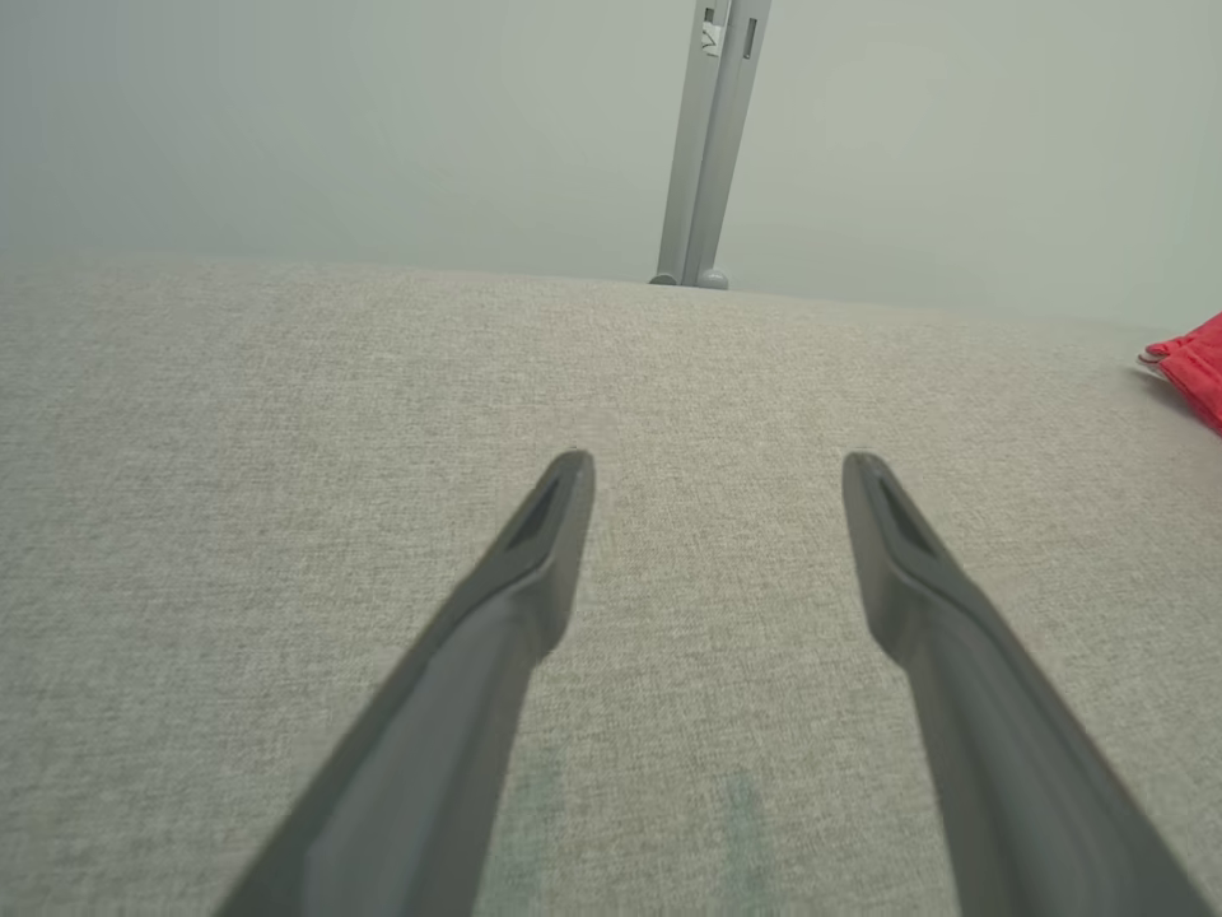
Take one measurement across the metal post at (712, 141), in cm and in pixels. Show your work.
Physical size ≈ 6.9 cm
Endpoints: (676, 136), (738, 146)
Size in the image = √((738 − 676)² + (146 − 136)²) = 63 px
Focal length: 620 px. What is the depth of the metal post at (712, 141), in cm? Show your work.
Depth = focal length × physical size / size in the image = 620 × 6.9 / 63 = 67.9 cm
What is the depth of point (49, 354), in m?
0.222
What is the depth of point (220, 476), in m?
0.189
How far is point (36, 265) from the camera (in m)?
0.280
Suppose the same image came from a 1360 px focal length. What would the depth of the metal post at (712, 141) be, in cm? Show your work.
Depth = focal length × physical size / size in the image = 1360 × 6.9 / 63 = 149.0 cm
